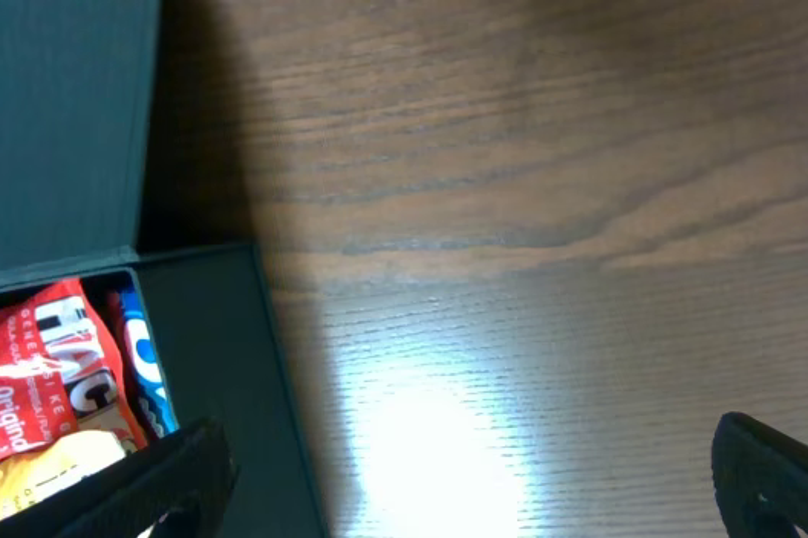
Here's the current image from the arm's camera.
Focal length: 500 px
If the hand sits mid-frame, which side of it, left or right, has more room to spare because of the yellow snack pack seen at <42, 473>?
right
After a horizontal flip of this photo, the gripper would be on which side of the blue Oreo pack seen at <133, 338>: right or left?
left
